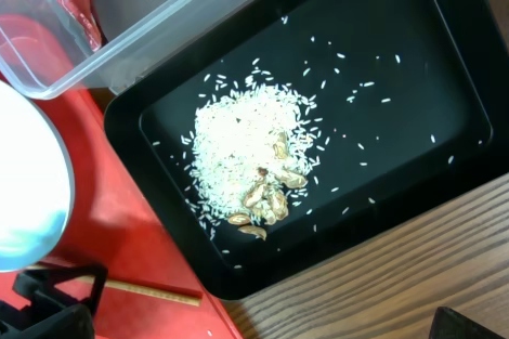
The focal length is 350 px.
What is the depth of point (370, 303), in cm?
32.0
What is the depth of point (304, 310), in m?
0.330
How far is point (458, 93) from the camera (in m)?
0.265
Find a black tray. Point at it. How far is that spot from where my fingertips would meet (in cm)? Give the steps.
Where the fingertips would meet: at (260, 323), depth ~ 9.5 cm
Black tray: at (453, 87), depth ~ 26.5 cm
Ahead = object depth - fingertip depth = 26.5 - 9.5 = 17.0 cm
Right of the fingertips ~ 14.6 cm
Down from the fingertips ~ -11.6 cm
Straight-line distance = sqrt(ahead**2 + right**2 + down**2) = sqrt(17.0**2 + 14.6**2 + (-11.6)**2) = 25.2 cm
